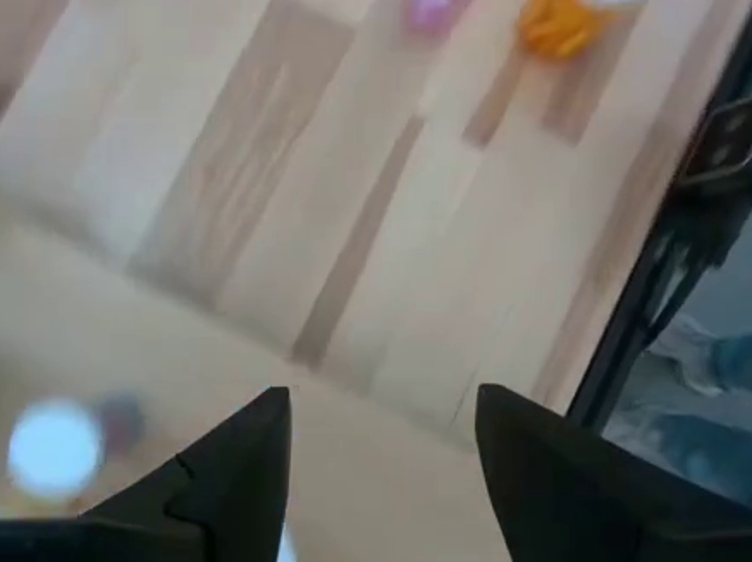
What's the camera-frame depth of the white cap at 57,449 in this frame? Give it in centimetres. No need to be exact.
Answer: ~16 cm
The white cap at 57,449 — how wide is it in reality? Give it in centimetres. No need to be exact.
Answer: ~3 cm
